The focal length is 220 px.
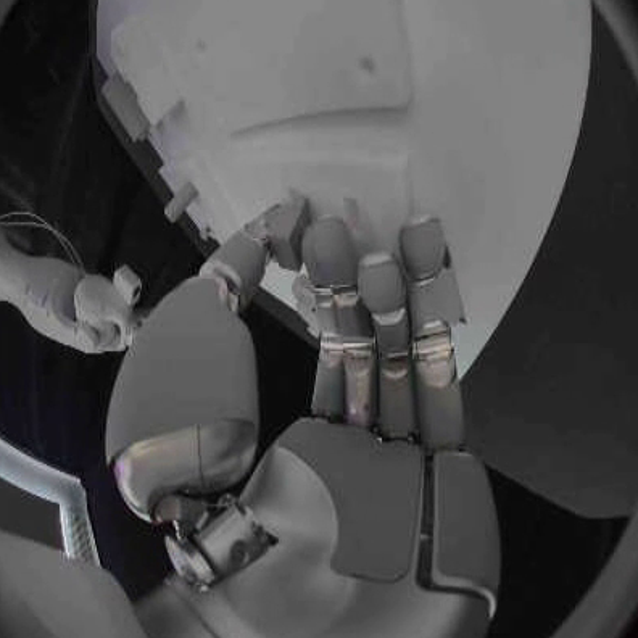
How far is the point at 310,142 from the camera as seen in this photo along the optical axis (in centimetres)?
9.0

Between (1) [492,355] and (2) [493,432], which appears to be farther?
(2) [493,432]

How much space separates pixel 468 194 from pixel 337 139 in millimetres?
55

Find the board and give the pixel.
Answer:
(401, 36)

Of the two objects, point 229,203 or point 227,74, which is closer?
point 227,74

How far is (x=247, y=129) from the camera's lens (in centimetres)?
10.4

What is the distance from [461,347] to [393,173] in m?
0.109

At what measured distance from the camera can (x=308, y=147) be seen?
0.302 ft

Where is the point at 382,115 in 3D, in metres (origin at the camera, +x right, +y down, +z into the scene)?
(0.023, -0.057, 0.063)

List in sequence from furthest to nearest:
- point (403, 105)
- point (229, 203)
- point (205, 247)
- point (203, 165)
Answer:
point (205, 247) > point (229, 203) > point (203, 165) > point (403, 105)

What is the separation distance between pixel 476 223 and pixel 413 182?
0.028m

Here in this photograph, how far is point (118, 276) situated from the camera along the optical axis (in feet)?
0.845

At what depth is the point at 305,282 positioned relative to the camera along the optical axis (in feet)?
0.651

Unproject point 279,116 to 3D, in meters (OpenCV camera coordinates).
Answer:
(-0.016, -0.069, 0.078)

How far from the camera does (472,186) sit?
0.200 ft

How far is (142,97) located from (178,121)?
43mm

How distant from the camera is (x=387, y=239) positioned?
0.314 ft

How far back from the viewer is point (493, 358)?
0.405ft
